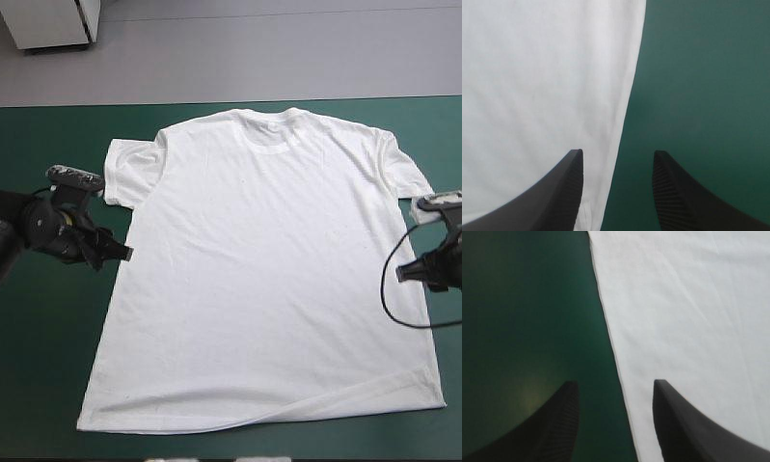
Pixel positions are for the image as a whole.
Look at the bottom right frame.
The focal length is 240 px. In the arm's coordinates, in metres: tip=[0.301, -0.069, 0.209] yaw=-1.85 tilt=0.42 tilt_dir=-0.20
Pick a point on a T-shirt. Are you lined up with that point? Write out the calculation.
T-shirt: pixel (692, 317)
Where the gripper would land: (620, 372)
Offset right in the image: about 0.078 m
Offset up in the image: about 0.055 m
Image right, in the arm's axes = (cos(yaw), sin(yaw)) = (cos(-1.85), sin(-1.85)) = (-0.276, -0.961)
Image up, in the arm's axes = (-sin(yaw), cos(yaw)) = (0.961, -0.276)
Move = offset right * image right + offset up * image up = 0.078 * (-0.276, -0.961) + 0.055 * (0.961, -0.276) = (0.031, -0.090) m
New position = tip + move = (0.301, -0.069) + (0.031, -0.090) = (0.332, -0.159) m
Length of the move = sqrt(0.031^2 + (-0.090)^2) = 0.095 m
Lined up (within 0.02 m)? 0.095 >= 0.02, so no
